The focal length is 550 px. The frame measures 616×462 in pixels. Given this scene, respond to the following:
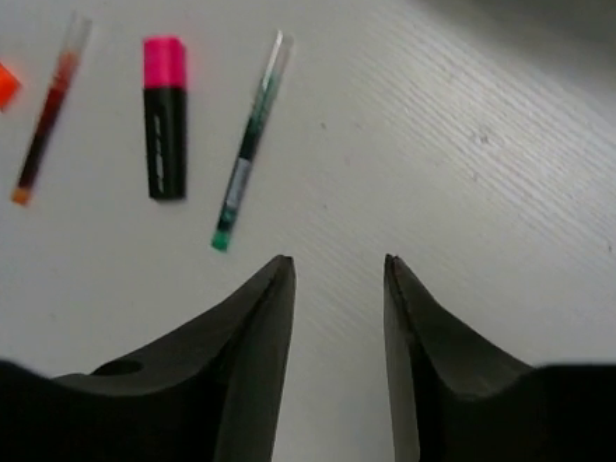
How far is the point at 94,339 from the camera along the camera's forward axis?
0.392m

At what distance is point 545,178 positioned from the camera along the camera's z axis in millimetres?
292

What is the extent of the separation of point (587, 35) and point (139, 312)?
326 mm

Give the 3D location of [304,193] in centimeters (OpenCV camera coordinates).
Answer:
(-0.2, -2.3, 34.0)

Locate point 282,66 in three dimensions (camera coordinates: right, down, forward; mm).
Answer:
(-16, -104, 345)

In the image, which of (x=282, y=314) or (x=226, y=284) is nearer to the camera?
(x=282, y=314)

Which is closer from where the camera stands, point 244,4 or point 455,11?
point 455,11

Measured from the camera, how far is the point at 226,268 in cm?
35.8

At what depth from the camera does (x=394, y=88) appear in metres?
0.321

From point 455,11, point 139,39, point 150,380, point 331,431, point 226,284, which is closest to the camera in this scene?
point 150,380

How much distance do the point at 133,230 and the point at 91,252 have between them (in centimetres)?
3.7

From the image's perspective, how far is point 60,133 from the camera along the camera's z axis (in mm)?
403

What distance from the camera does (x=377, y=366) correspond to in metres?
0.324

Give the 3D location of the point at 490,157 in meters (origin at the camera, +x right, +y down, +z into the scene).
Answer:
(0.104, -0.042, 0.302)

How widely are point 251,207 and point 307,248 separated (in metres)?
0.045

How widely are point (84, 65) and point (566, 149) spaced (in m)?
0.326

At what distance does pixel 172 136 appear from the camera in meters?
0.358

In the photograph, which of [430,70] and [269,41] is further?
[269,41]

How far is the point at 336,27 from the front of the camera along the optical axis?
334mm

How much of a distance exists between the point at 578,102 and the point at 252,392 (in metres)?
0.268

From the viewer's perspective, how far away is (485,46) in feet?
0.995

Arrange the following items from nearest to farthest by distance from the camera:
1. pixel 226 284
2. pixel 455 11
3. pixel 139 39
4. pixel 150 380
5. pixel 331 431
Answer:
pixel 150 380
pixel 455 11
pixel 331 431
pixel 226 284
pixel 139 39

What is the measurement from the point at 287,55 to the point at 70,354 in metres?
0.253
